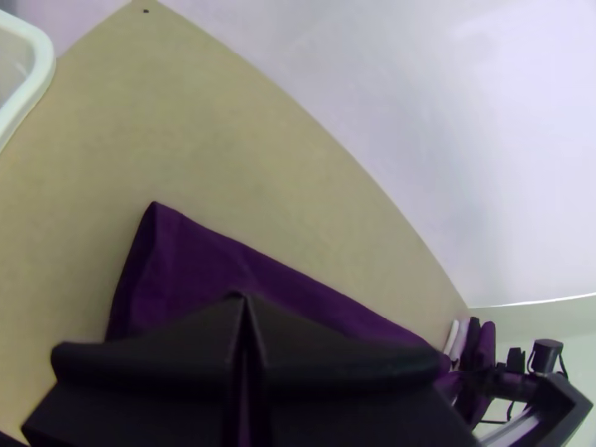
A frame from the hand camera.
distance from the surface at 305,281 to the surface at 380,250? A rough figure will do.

roughly 0.18m

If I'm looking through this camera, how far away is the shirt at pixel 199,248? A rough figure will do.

roughly 0.20m

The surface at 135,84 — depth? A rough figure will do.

roughly 0.19m

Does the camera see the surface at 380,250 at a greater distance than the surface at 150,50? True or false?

true

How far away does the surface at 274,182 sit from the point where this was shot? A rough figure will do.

roughly 0.28m

